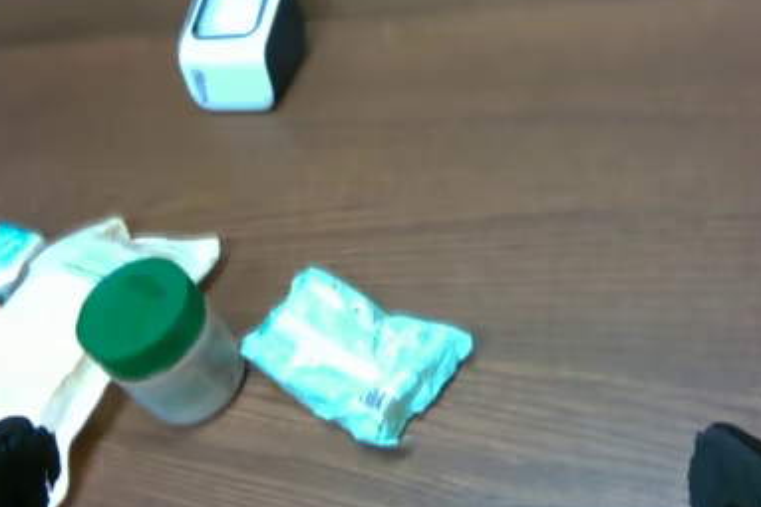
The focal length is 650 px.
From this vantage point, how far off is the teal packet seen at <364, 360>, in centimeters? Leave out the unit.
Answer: 35.9
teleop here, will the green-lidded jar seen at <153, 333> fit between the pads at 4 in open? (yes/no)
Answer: yes
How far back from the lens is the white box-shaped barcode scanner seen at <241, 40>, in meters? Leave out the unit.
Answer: 0.552
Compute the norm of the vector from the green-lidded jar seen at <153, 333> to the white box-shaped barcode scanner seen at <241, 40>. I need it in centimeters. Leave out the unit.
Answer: 30.6
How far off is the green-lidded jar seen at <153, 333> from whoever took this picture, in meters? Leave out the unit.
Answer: 0.329
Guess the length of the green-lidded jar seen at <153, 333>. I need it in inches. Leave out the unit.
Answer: 3.9
